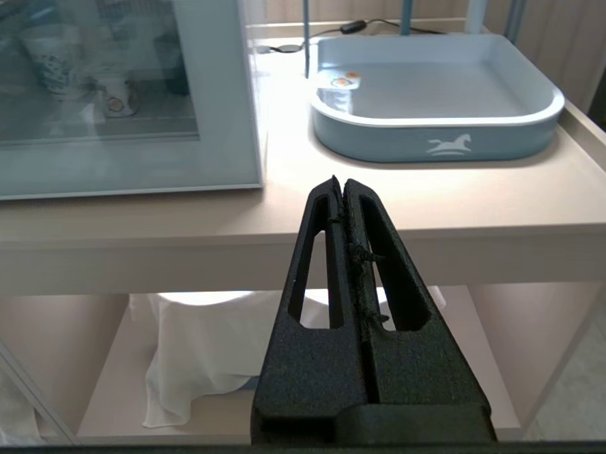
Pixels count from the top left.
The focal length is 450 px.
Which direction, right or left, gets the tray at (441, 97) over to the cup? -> left
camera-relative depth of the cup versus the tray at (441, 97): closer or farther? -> closer
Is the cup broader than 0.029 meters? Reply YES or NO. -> YES
